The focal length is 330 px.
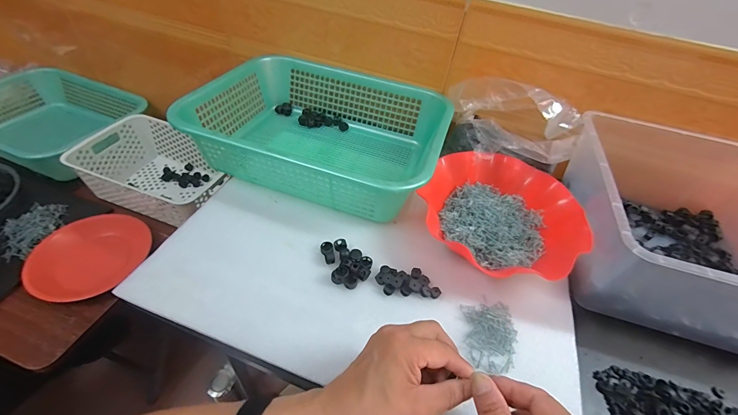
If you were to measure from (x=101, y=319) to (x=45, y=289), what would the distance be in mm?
126

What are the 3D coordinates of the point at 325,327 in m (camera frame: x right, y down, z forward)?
(-0.051, 0.141, 0.389)

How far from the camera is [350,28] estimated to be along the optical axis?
0.592 metres

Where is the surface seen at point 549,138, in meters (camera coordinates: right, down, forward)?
(0.275, -0.106, 0.506)

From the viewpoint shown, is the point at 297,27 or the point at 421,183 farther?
the point at 297,27

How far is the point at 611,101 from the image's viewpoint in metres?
0.526

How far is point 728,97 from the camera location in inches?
18.22

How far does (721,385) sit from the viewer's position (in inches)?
15.08

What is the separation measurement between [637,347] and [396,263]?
0.317 m

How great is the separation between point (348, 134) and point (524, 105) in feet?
1.035

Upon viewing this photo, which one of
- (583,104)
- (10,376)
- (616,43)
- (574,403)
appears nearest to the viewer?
(574,403)

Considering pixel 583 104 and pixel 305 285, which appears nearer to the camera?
pixel 305 285

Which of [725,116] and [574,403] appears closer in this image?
[574,403]

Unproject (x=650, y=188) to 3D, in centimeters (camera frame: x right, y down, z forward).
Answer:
(52.5, -3.5, 61.8)

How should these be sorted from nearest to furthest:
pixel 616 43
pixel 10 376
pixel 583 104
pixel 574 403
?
pixel 574 403 → pixel 616 43 → pixel 583 104 → pixel 10 376

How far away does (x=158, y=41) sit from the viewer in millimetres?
874

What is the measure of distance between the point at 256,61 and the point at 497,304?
0.582 meters

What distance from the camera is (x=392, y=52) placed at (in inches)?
23.32

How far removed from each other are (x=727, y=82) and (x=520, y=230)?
338 mm

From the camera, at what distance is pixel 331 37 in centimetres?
61.5

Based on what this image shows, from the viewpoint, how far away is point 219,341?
370 millimetres

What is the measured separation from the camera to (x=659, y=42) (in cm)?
45.2

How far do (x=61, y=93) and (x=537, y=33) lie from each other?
124.4 centimetres
